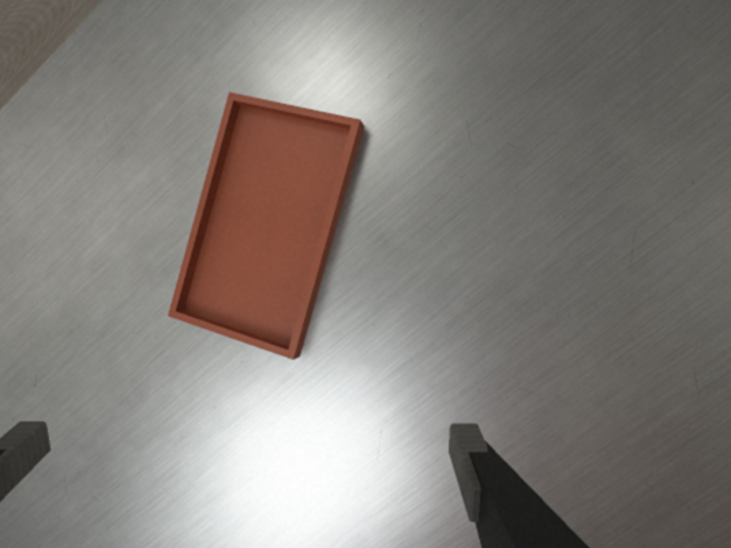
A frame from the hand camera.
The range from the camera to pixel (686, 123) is 31.1 centimetres.
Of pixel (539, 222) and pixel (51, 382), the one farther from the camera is pixel (51, 382).
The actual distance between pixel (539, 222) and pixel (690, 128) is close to 10.5 centimetres.
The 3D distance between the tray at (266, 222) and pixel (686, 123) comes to 28.5 centimetres.
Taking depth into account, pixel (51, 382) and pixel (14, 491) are 9.9 centimetres apart.
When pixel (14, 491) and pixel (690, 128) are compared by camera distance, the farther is pixel (14, 491).
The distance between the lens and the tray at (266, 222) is 36.5 centimetres.
